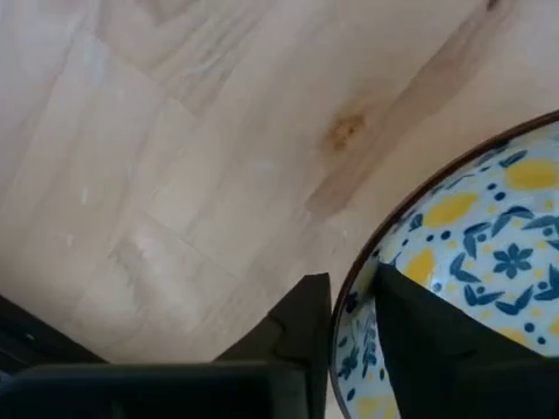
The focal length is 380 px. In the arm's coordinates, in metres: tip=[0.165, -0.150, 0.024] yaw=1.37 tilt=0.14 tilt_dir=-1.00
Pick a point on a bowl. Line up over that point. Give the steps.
Bowl: at (508, 262)
Going straight down, the gripper lands at: (347, 279)
Gap right in the picture ~ 0.053 m
Gap up in the picture ~ -0.006 m (as if seen from straight overhead; perspective puts the point's pixel above the landing spot)
Picture right, in the arm's axes = (cos(yaw), sin(yaw)) = (cos(1.37), sin(1.37)) = (0.199, 0.980)
Picture up, in the arm's axes = (-sin(yaw), cos(yaw)) = (-0.980, 0.199)
Move = gap right * picture right + gap up * picture up = 0.053 * (0.199, 0.980) + (-0.006) * (-0.980, 0.199) = (0.016, 0.051) m
New position = tip + move = (0.165, -0.150) + (0.016, 0.051) = (0.181, -0.099) m
Length of the move = sqrt(0.016**2 + 0.051**2) = 0.053 m
Lined up to begin with (within 0.02 m)? 0.053 >= 0.02, so no
